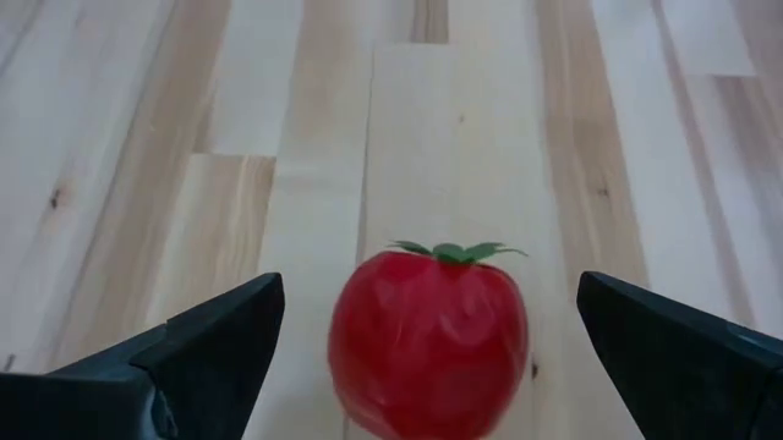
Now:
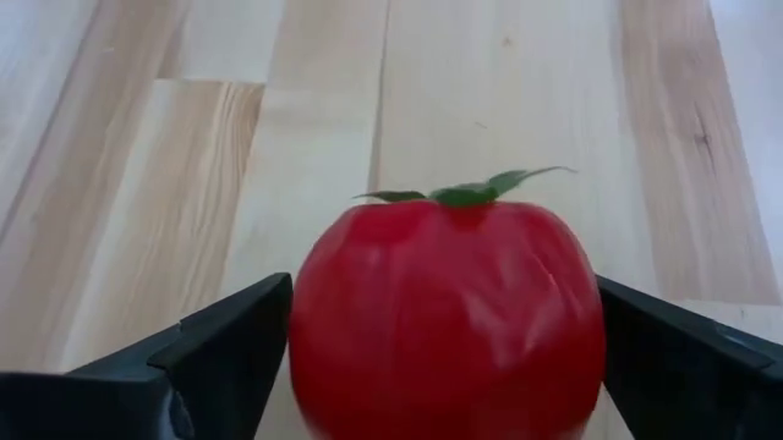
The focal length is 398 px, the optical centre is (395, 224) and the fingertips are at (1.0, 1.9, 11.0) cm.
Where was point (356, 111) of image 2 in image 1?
[347, 177]
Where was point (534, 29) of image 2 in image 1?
[481, 109]
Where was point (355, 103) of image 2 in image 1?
[346, 171]
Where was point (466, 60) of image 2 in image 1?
[431, 134]
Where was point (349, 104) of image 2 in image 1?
[341, 171]
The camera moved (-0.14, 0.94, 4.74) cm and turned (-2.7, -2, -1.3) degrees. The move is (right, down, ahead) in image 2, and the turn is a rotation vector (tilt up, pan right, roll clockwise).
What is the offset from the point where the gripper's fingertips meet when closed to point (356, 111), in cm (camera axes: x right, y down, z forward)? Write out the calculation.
Match in image 1: (347, 177)
Lens distortion: small
Without the rotation = (347, 177) rotated by (2.7, 2, 1.3) degrees = (362, 157)
Disparity in y = 157 − 111 = 46 px
Pixels from centre = 157 − 224 = -67 px
Depth = (focal length × move down − pixels from centre × move ahead) / disparity = (398 × 0.94 − (-67) × 4.74) / 46 = (374.12 − (-317.58)) / 46 = 691.7 / 46 = 15.0 cm
Right of the camera = (x − centre x) × depth / focal length = (356 − 395) × 15.0 / 398 = -1.5 cm
Down from the camera = (y − centre y) × depth / focal length = (111 − 224) × 15.0 / 398 = -4.3 cm
Offset = (right, down, depth) − fingertips = (-1.5, -4.3, 15.0) − (1.0, 1.9, 11.0) = (-2.5, -6.2, 4.0) cm
Would the fingertips close on that exact spot? no
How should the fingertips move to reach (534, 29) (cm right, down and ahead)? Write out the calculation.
Match in image 1: (481, 109)
Lens distortion: small
Without the rotation = (481, 109) rotated by (2.7, 2, 1.3) degrees = (500, 90)
Disparity in y = 90 − 29 = 61 px
Pixels from centre = 90 − 224 = -134 px
Depth = (focal length × move down − pixels from centre × move ahead) / disparity = (398 × 0.94 − (-134) × 4.74) / 61 = (374.12 − (-635.16)) / 61 = 1009.28 / 61 = 16.5 cm
Right of the camera = (x − centre x) × depth / focal length = (534 − 395) × 16.5 / 398 = 5.8 cm
Down from the camera = (y − centre y) × depth / focal length = (29 − 224) × 16.5 / 398 = -8.1 cm
Offset = (right, down, depth) − fingertips = (5.8, -8.1, 16.5) − (1.0, 1.9, 11.0) = (4.8, -10.0, 5.5) cm
Would the fingertips close on that exact spot? no
